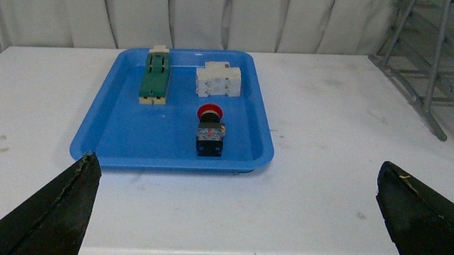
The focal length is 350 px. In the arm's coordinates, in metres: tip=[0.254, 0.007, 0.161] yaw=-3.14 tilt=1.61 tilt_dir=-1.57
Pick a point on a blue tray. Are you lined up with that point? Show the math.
Blue tray: at (112, 133)
Spot straight below the gripper: below the image
Gap right in the image ≈ -0.133 m
Gap up in the image ≈ 0.336 m
Image right, in the arm's axes = (cos(yaw), sin(yaw)) = (cos(-3.14), sin(-3.14)) = (-1.000, -0.002)
Image up, in the arm's axes = (-sin(yaw), cos(yaw)) = (0.002, -1.000)
Move = gap right * image right + gap up * image up = -0.133 * (-1.000, -0.002) + 0.336 * (0.002, -1.000) = (0.134, -0.336) m
Target = tip + move = (0.254, 0.007) + (0.134, -0.336) = (0.388, -0.329) m
Distance to move = sqrt(0.134^2 + (-0.336)^2) = 0.362 m
Lined up (within 0.02 m)? 0.362 >= 0.02, so no
